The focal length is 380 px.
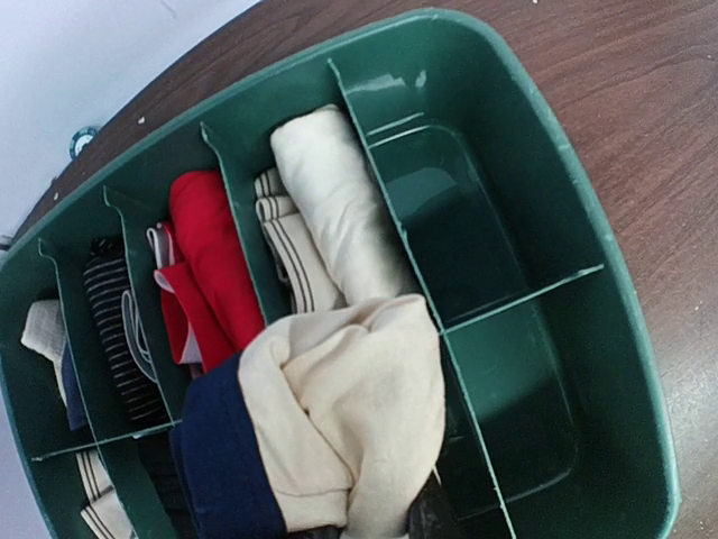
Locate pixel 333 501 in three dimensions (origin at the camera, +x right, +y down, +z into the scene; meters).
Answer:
(-0.007, 0.043, 0.066)

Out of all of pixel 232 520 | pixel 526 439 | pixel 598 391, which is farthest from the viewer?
pixel 526 439

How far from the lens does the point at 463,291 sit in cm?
19.2

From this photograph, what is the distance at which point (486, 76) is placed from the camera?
0.138 metres

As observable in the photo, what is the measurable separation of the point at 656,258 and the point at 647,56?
0.501 ft

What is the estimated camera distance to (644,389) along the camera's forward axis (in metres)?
0.101

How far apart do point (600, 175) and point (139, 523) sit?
0.319m

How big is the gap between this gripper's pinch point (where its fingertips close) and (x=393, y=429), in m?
0.032

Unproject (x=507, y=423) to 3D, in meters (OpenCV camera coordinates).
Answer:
(0.073, 0.075, 0.181)

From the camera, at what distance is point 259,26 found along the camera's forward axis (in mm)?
235

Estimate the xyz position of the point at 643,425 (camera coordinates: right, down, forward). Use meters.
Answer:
(0.098, 0.051, 0.104)

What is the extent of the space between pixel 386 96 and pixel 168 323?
0.148 metres

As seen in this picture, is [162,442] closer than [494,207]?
Yes

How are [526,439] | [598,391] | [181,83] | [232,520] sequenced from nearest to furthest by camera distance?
[232,520] < [598,391] < [526,439] < [181,83]

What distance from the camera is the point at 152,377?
0.157 meters

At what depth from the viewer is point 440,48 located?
13.8cm

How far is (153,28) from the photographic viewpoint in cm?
21.9

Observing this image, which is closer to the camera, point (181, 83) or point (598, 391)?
point (598, 391)

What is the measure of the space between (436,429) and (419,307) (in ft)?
0.091

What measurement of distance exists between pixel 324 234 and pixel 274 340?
0.082 metres

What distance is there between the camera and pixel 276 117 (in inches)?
5.99

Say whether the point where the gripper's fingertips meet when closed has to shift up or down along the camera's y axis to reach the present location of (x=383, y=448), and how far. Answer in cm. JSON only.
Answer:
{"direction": "up", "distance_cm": 2.0}

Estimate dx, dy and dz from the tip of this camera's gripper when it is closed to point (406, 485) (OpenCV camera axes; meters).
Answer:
(0.006, -0.012, -0.025)

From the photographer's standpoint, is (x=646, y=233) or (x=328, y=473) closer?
(x=328, y=473)

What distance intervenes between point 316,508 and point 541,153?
0.132 meters

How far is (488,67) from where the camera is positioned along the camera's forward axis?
0.433 feet

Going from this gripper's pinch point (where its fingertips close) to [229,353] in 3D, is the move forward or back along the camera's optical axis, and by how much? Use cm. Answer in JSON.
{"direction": "forward", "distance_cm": 6.6}
